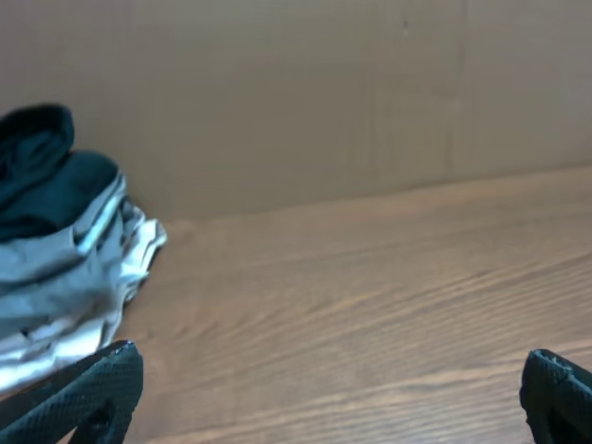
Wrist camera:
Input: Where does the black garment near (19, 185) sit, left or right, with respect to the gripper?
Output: It's left for the black garment near (19, 185).
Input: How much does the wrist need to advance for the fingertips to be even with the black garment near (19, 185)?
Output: Approx. 28.6 centimeters.
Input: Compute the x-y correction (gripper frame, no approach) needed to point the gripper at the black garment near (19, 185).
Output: You'd move 30.3 centimeters left and 6.3 centimeters down.
